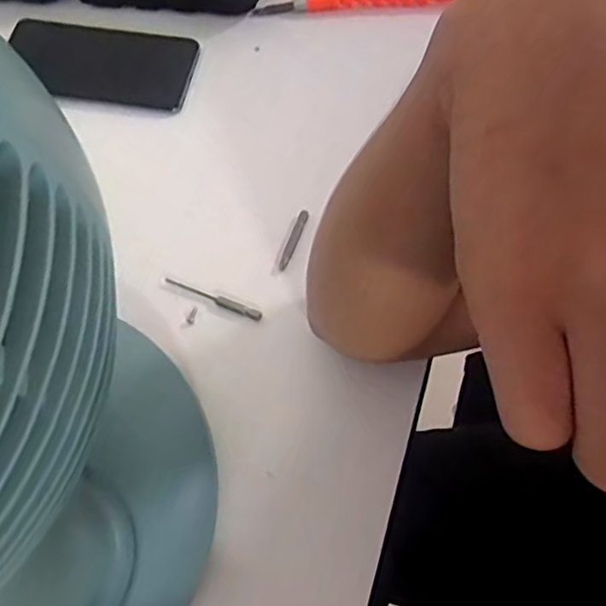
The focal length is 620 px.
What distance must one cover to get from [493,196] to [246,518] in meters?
0.309

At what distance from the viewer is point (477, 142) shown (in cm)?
14.9

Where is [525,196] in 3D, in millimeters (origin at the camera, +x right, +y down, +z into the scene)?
(49, -24, 138)

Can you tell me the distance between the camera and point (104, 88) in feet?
2.111

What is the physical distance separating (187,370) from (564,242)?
322 millimetres

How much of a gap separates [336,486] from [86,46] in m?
0.483

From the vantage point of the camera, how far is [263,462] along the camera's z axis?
16.03 inches

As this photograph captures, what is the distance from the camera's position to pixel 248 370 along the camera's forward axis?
0.420 metres

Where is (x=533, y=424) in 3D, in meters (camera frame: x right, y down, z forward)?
(0.054, 0.029, 0.147)

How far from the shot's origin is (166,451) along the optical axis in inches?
13.74

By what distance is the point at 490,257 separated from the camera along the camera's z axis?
14.5cm

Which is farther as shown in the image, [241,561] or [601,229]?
[241,561]

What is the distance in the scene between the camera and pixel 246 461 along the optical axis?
0.406 metres

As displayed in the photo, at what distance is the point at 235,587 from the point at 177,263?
0.714ft

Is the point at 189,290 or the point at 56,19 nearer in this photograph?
the point at 189,290

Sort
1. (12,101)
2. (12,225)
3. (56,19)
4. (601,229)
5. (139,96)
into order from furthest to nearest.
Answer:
1. (139,96)
2. (56,19)
3. (12,101)
4. (12,225)
5. (601,229)

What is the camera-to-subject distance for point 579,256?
0.427 ft

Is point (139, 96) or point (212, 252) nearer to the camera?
point (212, 252)

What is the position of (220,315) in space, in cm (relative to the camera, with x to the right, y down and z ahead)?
(-5.7, 0.8, 42.8)

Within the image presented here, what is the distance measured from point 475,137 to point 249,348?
29.3cm

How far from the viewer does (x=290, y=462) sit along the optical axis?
0.409 m

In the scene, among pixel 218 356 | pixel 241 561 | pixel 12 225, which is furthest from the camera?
pixel 218 356

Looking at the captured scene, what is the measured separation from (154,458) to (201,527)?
47mm
